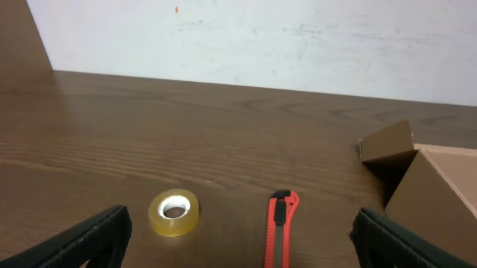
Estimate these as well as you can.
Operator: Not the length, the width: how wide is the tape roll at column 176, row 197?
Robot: 55 mm
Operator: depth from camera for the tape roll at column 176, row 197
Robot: 290 mm
